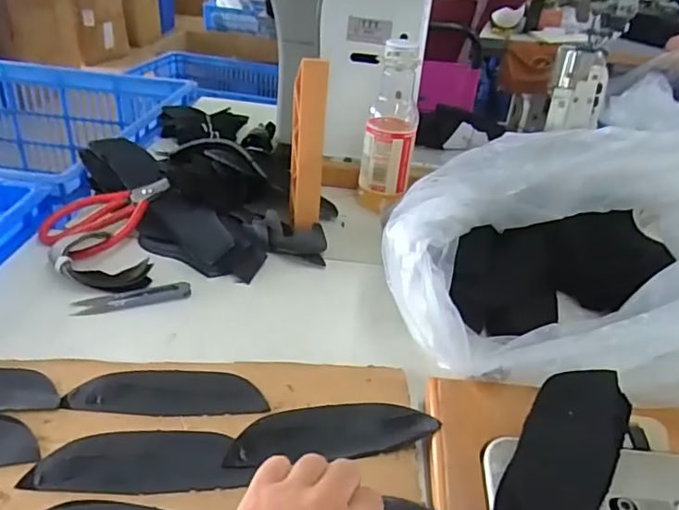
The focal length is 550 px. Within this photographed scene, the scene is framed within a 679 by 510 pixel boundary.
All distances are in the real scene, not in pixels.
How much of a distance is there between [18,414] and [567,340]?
397 millimetres

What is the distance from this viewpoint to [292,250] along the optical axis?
59.5 centimetres

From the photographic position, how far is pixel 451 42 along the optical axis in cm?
157.4

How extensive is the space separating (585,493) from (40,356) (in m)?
0.412

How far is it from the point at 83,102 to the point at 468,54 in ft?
3.400

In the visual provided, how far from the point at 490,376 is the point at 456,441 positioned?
0.060 metres

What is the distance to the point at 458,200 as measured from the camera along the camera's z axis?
0.495m

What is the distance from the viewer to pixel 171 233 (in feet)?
1.944

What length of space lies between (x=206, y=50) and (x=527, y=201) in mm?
2481

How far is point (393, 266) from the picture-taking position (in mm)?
459

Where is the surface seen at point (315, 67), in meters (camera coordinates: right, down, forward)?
(-0.023, -0.182, 0.534)

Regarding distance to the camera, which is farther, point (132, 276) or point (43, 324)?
point (132, 276)

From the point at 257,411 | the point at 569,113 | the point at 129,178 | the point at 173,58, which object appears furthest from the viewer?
the point at 173,58

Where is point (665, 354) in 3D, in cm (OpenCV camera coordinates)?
(22.3, 6.8, 37.7)

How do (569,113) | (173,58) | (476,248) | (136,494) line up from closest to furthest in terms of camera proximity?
(136,494) → (476,248) → (569,113) → (173,58)

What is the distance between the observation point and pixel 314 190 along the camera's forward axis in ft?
1.964

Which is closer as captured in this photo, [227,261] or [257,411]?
[257,411]

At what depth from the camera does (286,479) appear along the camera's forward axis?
27.3 centimetres

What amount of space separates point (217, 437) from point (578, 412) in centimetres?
23.7

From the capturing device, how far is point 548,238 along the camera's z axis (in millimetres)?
576

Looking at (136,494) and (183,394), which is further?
(183,394)

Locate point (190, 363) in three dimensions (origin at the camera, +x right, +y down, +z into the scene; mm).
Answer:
(-121, 87, 447)

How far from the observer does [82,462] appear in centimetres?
36.1
